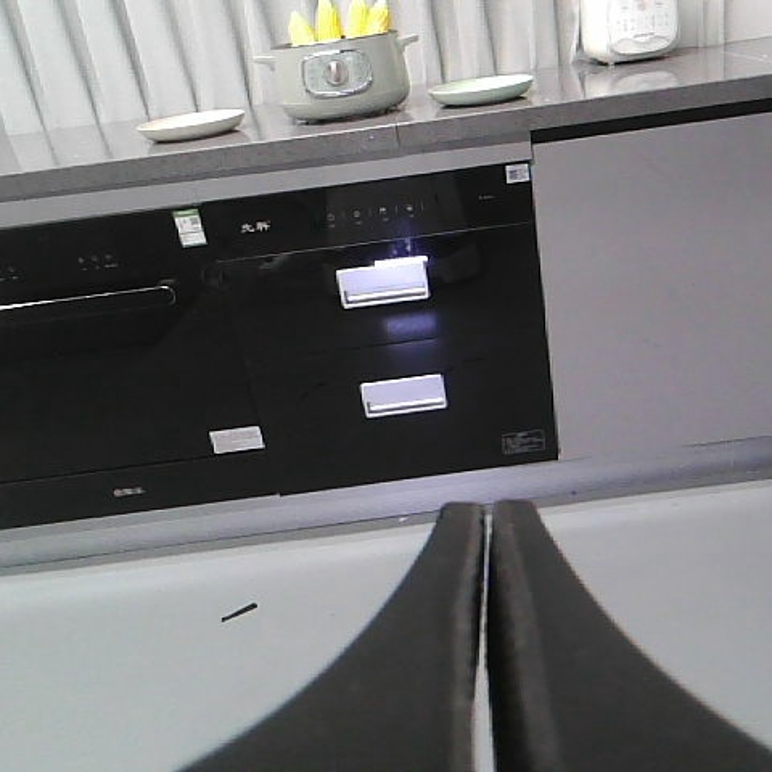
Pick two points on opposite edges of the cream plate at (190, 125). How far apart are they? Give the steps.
Actual span ≈ 17.8 cm
Endpoints: (141, 133), (241, 118)
Span in the image = sqrt((241 - 141)^2 + (133 - 118)^2) = 101 px
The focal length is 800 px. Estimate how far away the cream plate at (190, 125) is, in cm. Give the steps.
Distance = focal length * actual span / span in the image = 800 * 17.8 / 101 = 141.0 cm
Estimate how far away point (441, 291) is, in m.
1.49
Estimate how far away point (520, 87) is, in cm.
142.3
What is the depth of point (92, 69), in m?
1.92
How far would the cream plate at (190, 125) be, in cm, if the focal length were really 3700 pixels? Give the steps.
Distance = focal length * actual span / span in the image = 3700 * 17.8 / 101 = 652.1 cm
